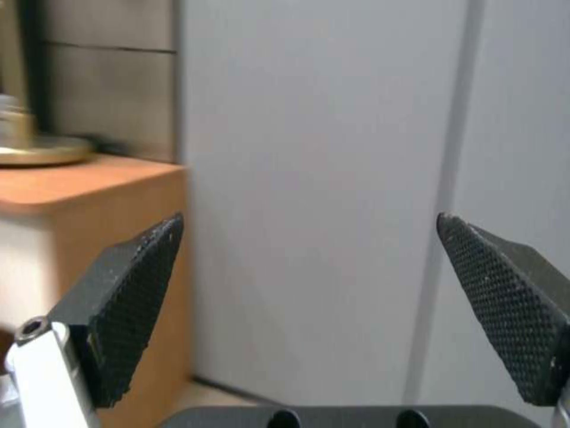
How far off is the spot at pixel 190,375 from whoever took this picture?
It's about 80.3 cm away.
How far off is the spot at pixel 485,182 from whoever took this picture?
It's about 52.6 cm away.
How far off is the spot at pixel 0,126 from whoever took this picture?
It's about 55.6 cm away.
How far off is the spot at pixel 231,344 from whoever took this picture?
It's about 74.6 cm away.
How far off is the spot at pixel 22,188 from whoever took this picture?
It's about 41.3 cm away.
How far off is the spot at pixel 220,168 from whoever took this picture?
It's about 65.4 cm away.
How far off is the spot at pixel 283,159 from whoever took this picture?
Roughly 61.3 cm.
